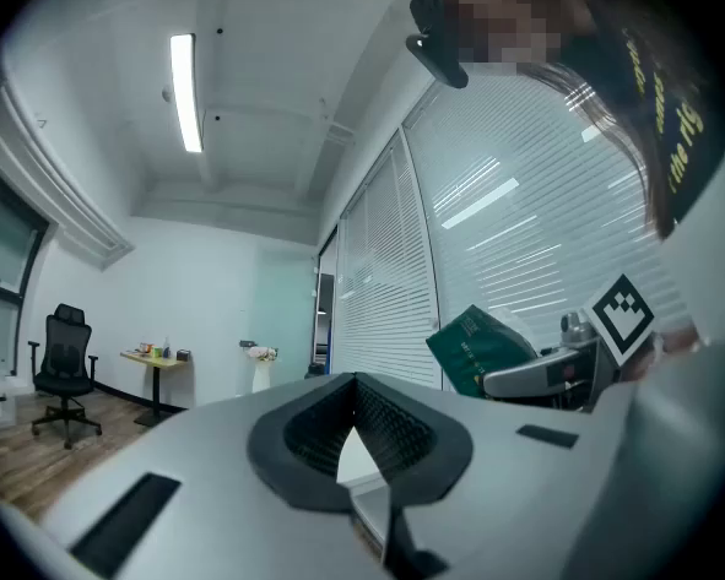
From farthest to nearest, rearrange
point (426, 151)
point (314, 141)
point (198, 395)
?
point (314, 141) → point (198, 395) → point (426, 151)

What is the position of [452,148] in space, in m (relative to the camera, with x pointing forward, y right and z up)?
(0.626, 0.385, 0.592)

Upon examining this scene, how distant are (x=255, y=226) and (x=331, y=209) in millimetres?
1249

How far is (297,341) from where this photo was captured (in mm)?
2275

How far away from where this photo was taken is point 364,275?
1.268m

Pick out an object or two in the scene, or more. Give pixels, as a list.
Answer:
- office chair (65,374)

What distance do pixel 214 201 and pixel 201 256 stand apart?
1040 mm

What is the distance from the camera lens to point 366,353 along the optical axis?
3.562 ft

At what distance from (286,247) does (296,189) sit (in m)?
1.124

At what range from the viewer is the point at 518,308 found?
0.397 m

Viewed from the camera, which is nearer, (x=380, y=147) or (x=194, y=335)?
(x=380, y=147)

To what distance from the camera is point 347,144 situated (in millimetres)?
1820

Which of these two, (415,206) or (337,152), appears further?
(337,152)

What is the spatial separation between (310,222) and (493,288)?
3054 millimetres

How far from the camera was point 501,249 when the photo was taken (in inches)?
17.93

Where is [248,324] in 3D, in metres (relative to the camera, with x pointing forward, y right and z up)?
(2.091, -1.439, -0.444)

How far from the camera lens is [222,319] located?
6.475 feet

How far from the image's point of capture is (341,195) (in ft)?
6.696
